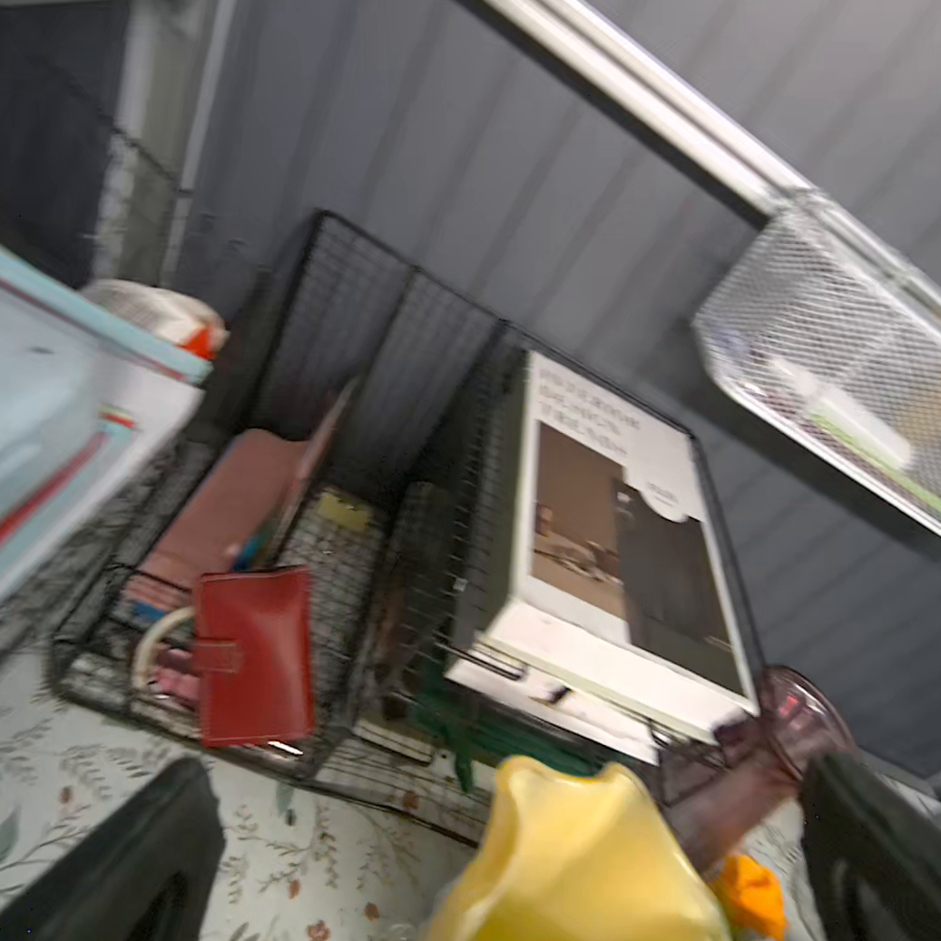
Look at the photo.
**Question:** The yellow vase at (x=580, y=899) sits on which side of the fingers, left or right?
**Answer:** From what I can see, right.

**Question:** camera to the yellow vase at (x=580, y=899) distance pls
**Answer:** 33.7cm from the camera.

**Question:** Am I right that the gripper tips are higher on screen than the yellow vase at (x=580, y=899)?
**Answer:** Yes.

